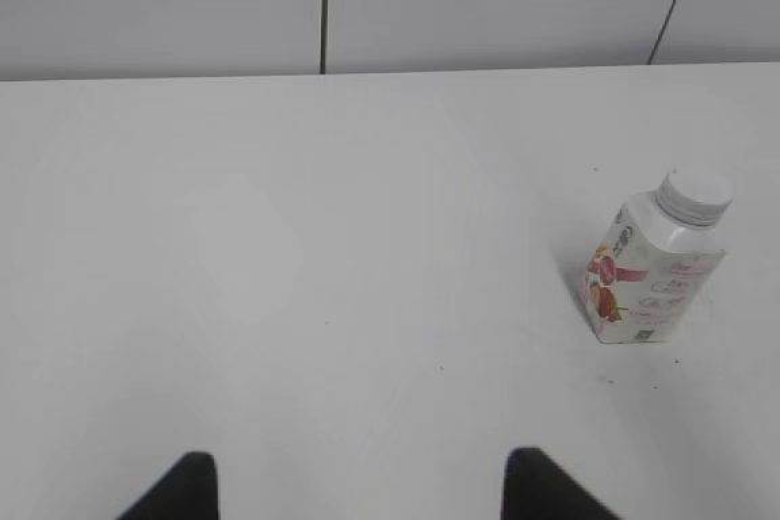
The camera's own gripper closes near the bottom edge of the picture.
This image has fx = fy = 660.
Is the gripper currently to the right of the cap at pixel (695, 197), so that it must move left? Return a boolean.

False

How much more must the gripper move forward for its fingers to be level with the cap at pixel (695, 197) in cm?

Around 26.8 cm

